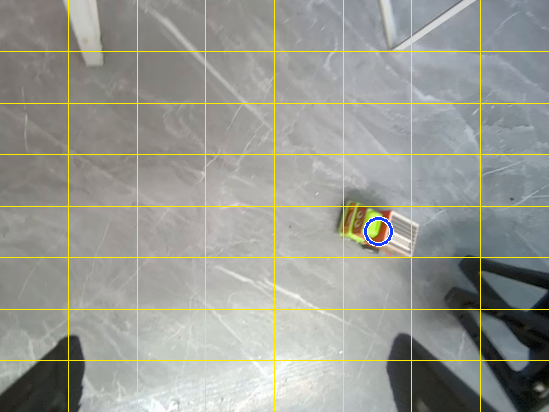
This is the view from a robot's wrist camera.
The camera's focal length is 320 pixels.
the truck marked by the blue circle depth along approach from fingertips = 14.2 cm.
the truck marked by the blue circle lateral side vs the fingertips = Right.
